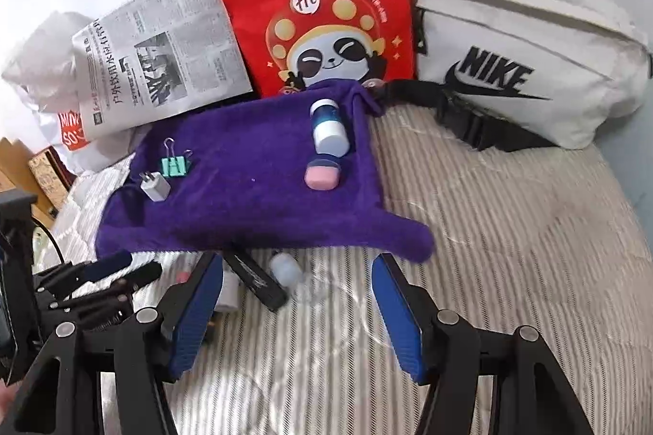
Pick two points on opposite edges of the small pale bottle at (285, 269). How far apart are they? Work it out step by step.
True size ~ 3.2 cm
Edge pixels: (272, 256), (298, 282)
Size in pixels = sqrt((298 - 272)**2 + (282 - 256)**2) = 37 px
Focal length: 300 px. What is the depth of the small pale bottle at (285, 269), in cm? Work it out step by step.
Distance from the camera = focal length * true size / size in pixels = 300 * 3.2 / 37 = 25.9 cm
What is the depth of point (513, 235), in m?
0.22
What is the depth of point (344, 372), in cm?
18.9
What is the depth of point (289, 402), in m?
0.18
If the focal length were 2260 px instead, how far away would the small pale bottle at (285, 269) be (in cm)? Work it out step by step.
Distance from the camera = focal length * true size / size in pixels = 2260 * 3.2 / 37 = 195.5 cm
